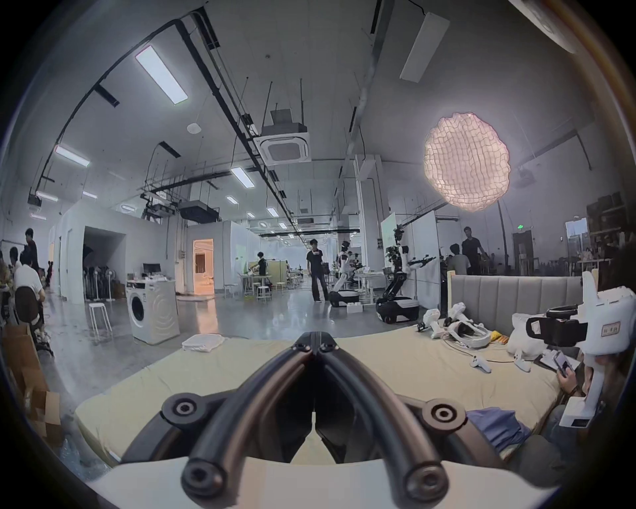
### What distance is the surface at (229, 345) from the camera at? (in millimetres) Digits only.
1047

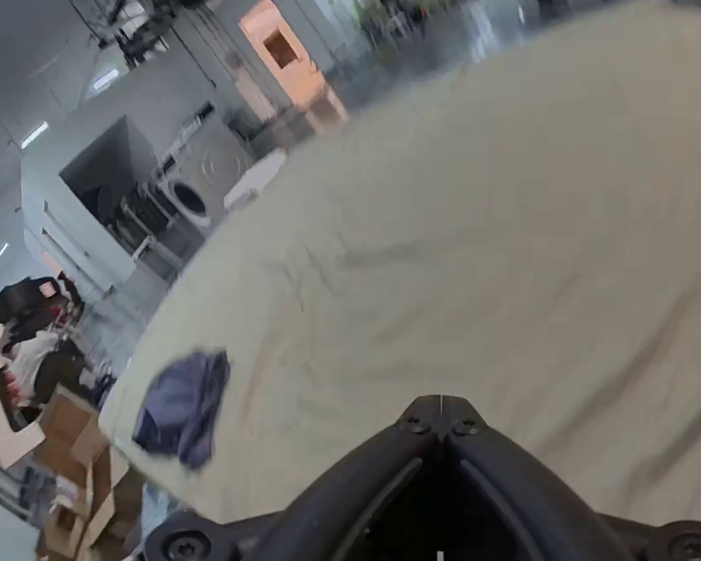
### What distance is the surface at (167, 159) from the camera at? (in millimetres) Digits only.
2488

